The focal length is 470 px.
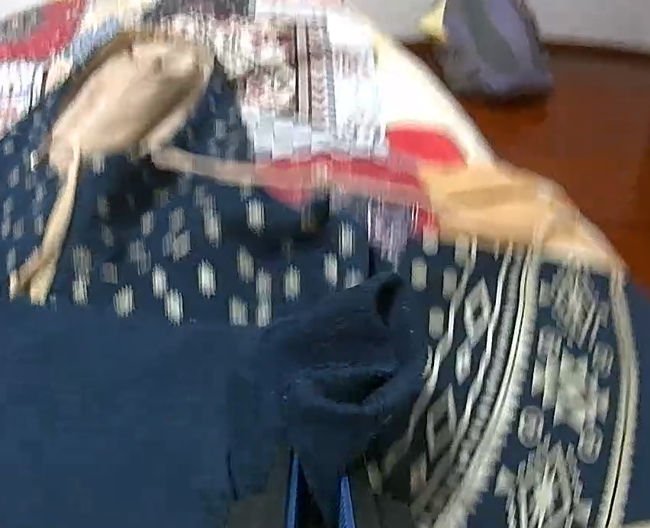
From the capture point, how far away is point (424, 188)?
0.299 m

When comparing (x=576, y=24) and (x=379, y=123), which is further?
(x=576, y=24)

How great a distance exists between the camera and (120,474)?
17.2 cm

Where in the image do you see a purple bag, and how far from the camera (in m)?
[493,33], 1.207 m

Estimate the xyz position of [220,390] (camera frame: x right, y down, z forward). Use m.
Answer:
(-0.048, 0.058, 0.209)

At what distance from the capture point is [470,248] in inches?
9.33

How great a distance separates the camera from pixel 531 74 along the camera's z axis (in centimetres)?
122.3

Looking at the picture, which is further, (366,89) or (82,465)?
(366,89)

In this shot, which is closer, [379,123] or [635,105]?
[379,123]

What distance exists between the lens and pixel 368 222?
26.4cm

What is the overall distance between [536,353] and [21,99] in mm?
680

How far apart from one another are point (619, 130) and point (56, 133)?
4.788 feet

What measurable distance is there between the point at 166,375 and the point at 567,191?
1.093 metres

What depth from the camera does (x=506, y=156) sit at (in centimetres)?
113.2

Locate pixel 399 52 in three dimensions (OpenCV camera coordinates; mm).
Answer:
(91, -262, 532)

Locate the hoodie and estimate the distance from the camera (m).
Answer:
(58, 391), 0.198 m

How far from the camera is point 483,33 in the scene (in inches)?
47.83

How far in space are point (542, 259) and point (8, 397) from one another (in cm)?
29.5

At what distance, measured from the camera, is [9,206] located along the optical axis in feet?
0.937
